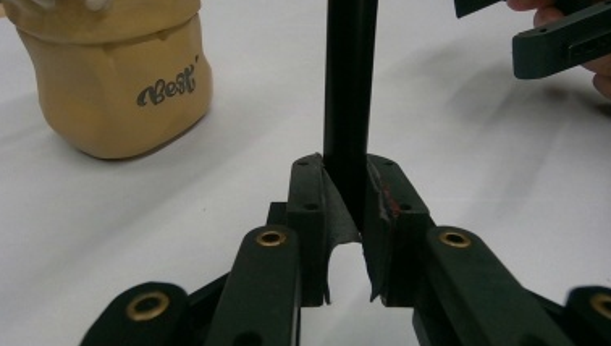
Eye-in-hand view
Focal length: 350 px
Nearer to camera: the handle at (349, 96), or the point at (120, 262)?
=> The closer one is the handle at (349, 96).
